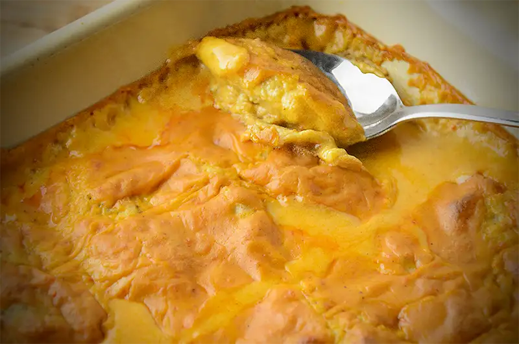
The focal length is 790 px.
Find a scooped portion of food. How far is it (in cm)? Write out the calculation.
Position in the image: (281, 97)
Endpoints: (199, 45), (360, 164)
Size in the image = √((360 - 199)² + (164 - 45)²) = 200 px
Actual size ≈ 7.2 cm
Depth = focal length · actual size / size in the image = 790 · 7.2 / 200 = 28.4 cm
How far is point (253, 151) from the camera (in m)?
0.281
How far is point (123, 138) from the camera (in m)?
0.279
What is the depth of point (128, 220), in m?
0.255
